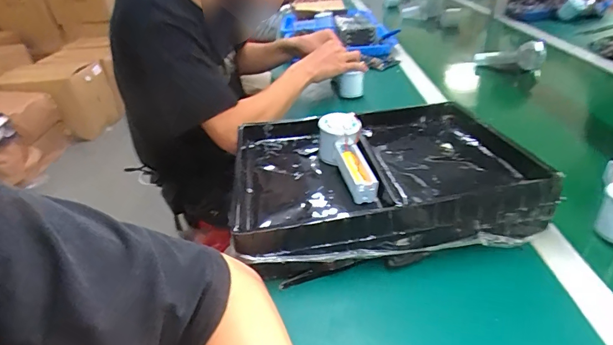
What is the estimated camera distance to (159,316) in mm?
285

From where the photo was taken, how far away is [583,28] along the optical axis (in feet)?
4.401

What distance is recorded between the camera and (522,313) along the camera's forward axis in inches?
14.90

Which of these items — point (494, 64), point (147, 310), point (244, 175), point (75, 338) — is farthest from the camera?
point (494, 64)

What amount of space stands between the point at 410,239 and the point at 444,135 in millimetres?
275

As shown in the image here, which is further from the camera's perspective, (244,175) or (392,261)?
(244,175)

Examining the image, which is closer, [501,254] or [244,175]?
[501,254]

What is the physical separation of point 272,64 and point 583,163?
1.147 metres

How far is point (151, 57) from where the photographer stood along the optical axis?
79.2 centimetres

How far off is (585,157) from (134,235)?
153.2 centimetres

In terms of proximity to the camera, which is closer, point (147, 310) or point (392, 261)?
point (147, 310)

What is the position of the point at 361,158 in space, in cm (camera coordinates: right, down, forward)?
(7.2, -1.8, 50.7)

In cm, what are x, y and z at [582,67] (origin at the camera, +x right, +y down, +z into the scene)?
(72.7, -27.6, 101.2)

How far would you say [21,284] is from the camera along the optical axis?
21.4cm

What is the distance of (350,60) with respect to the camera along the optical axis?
0.829 m

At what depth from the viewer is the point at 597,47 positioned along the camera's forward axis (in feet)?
3.659

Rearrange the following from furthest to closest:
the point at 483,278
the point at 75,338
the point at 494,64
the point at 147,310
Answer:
the point at 494,64 > the point at 483,278 > the point at 147,310 > the point at 75,338

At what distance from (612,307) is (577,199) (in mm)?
1246

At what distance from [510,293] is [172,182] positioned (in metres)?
0.782

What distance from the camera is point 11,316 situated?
21.4cm

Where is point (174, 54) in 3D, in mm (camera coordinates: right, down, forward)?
(-256, -230, 747)

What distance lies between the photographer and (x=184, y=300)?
29.6cm

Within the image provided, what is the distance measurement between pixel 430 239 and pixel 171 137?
2.190 feet
